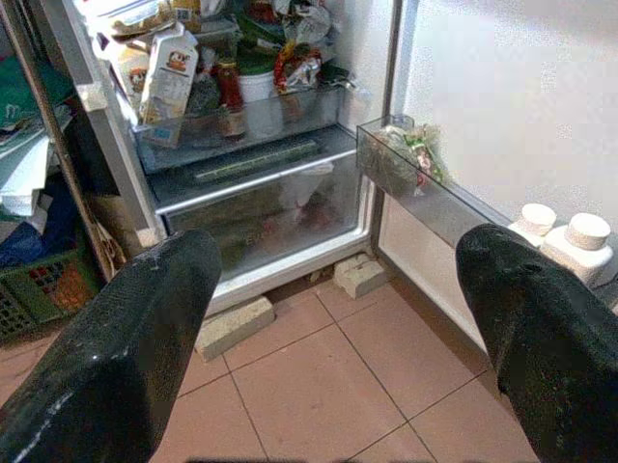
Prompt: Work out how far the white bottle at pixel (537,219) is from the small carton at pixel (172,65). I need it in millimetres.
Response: 614 mm

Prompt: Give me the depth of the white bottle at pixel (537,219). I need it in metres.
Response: 0.440 m

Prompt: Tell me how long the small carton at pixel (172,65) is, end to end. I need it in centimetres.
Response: 16.9 cm

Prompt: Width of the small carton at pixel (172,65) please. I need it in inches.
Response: 2.9 in

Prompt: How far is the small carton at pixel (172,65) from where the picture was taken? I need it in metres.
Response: 0.674 m

